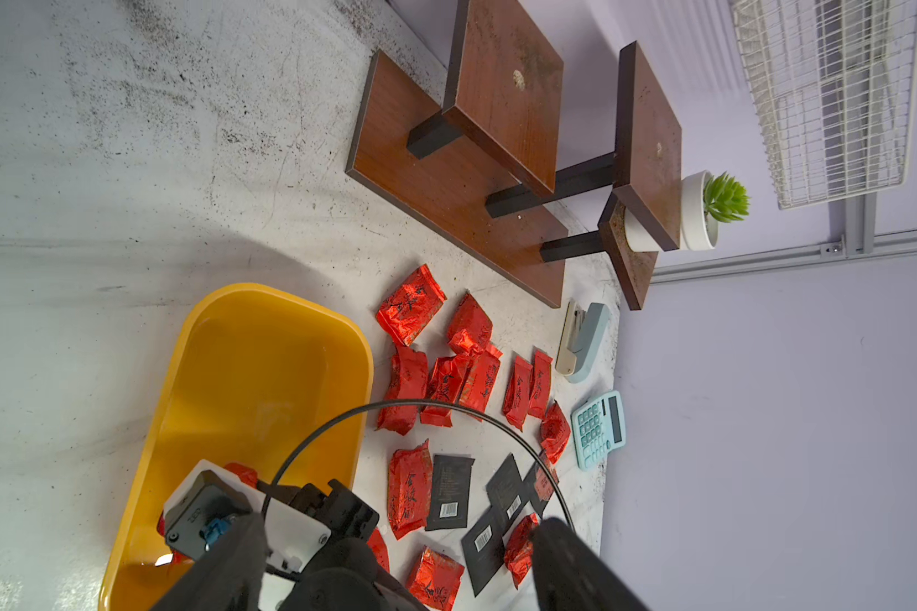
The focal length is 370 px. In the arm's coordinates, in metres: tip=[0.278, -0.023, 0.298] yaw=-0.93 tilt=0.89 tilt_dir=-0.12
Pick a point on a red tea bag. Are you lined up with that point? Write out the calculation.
Red tea bag: at (411, 461)
Going straight down, the gripper lands at: (183, 429)
Error right in the picture ≈ 0.235 m
Error up in the picture ≈ -0.052 m
Picture right, in the arm's axes = (cos(yaw), sin(yaw)) = (cos(-0.93), sin(-0.93)) = (0.598, -0.802)
Picture up, in the arm's axes = (-sin(yaw), cos(yaw)) = (0.802, 0.598)
Move = error right * picture right + error up * picture up = 0.235 * (0.598, -0.802) + (-0.052) * (0.802, 0.598) = (0.099, -0.220) m
Goal = tip + move = (0.278, -0.023) + (0.099, -0.220) = (0.377, -0.243) m
Distance to move = sqrt(0.099^2 + (-0.220)^2) = 0.241 m
Lined up (within 0.02 m)? 0.241 >= 0.02, so no
